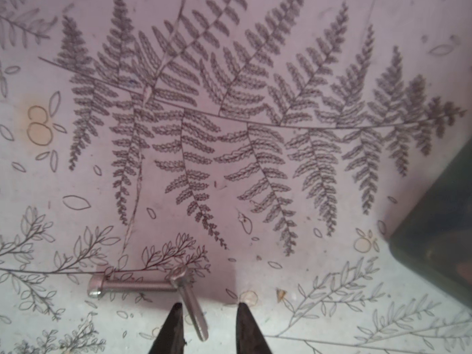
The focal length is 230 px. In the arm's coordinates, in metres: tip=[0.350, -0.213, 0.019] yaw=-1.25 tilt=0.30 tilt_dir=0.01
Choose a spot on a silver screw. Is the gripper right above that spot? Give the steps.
Silver screw: pixel (181, 273)
Going straight down, the gripper lands at: (211, 299)
Offset right in the image ≈ -0.014 m
Offset up in the image ≈ 0.013 m
Image right, in the arm's axes = (cos(yaw), sin(yaw)) = (cos(-1.25), sin(-1.25)) = (0.315, -0.949)
Image up, in the arm's axes = (-sin(yaw), cos(yaw)) = (0.949, 0.315)
Move = offset right × image right + offset up × image up = -0.014 × (0.315, -0.949) + 0.013 × (0.949, 0.315) = (0.008, 0.017) m
Target = tip + move = (0.350, -0.213) + (0.008, 0.017) = (0.358, -0.196) m
Distance to move = √(0.008² + 0.017²) = 0.019 m
Lined up (within 0.02 m)? 0.019 < 0.02, so yes
